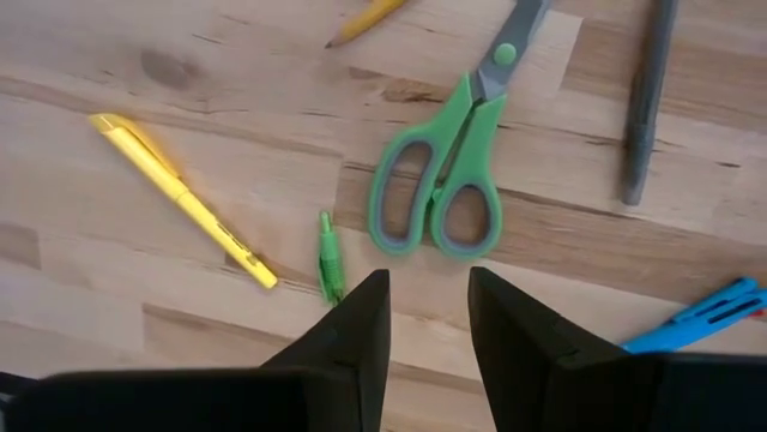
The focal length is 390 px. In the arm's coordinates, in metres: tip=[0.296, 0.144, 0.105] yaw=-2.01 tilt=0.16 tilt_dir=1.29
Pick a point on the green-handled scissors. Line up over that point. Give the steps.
Green-handled scissors: pixel (446, 180)
Spot straight below the gripper: (442, 179)
Error right in the picture: about 0.002 m
Error up in the picture: about 0.000 m
Picture right, in the arm's axes = (cos(yaw), sin(yaw)) = (cos(-2.01), sin(-2.01)) = (-0.425, -0.905)
Picture up, in the arm's axes = (-sin(yaw), cos(yaw)) = (0.905, -0.425)
Move = error right * picture right + error up * picture up = 0.002 * (-0.425, -0.905) + 0.000 * (0.905, -0.425) = (-0.001, -0.002) m
Target = tip + move = (0.296, 0.144) + (-0.001, -0.002) = (0.295, 0.142) m
Length of the move = sqrt((-0.001)^2 + (-0.002)^2) = 0.002 m
Lined up before moving (within 0.02 m)? 0.002 < 0.02, so yes
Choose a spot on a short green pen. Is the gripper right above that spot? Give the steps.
Short green pen: pixel (328, 257)
Spot straight below the gripper: (442, 179)
Error right in the picture: about -0.063 m
Error up in the picture: about -0.049 m
Picture right, in the arm's axes = (cos(yaw), sin(yaw)) = (cos(-2.01), sin(-2.01)) = (-0.425, -0.905)
Picture up, in the arm's axes = (-sin(yaw), cos(yaw)) = (0.905, -0.425)
Move = error right * picture right + error up * picture up = -0.063 * (-0.425, -0.905) + (-0.049) * (0.905, -0.425) = (-0.018, 0.078) m
Target = tip + move = (0.296, 0.144) + (-0.018, 0.078) = (0.278, 0.222) m
Length of the move = sqrt((-0.018)^2 + 0.078^2) = 0.080 m
Lined up (within 0.02 m)? 0.080 >= 0.02, so no
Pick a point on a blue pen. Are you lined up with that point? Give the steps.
Blue pen: pixel (702, 317)
Spot straight below the gripper: (442, 179)
Error right in the picture: about 0.152 m
Error up in the picture: about -0.078 m
Picture right, in the arm's axes = (cos(yaw), sin(yaw)) = (cos(-2.01), sin(-2.01)) = (-0.425, -0.905)
Picture up, in the arm's axes = (-sin(yaw), cos(yaw)) = (0.905, -0.425)
Move = error right * picture right + error up * picture up = 0.152 * (-0.425, -0.905) + (-0.078) * (0.905, -0.425) = (-0.135, -0.104) m
Target = tip + move = (0.296, 0.144) + (-0.135, -0.104) = (0.161, 0.040) m
Length of the move = sqrt((-0.135)^2 + (-0.104)^2) = 0.170 m
Lined up (within 0.02 m)? 0.170 >= 0.02, so no
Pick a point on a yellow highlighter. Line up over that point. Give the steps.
Yellow highlighter: pixel (181, 197)
Spot straight below the gripper: (442, 179)
Error right in the picture: about -0.149 m
Error up in the picture: about -0.015 m
Picture right, in the arm's axes = (cos(yaw), sin(yaw)) = (cos(-2.01), sin(-2.01)) = (-0.425, -0.905)
Picture up, in the arm's axes = (-sin(yaw), cos(yaw)) = (0.905, -0.425)
Move = error right * picture right + error up * picture up = -0.149 * (-0.425, -0.905) + (-0.015) * (0.905, -0.425) = (0.050, 0.141) m
Target = tip + move = (0.296, 0.144) + (0.050, 0.141) = (0.346, 0.285) m
Length of the move = sqrt(0.050^2 + 0.141^2) = 0.150 m
Lined up before moving (within 0.02 m)? 0.150 >= 0.02, so no
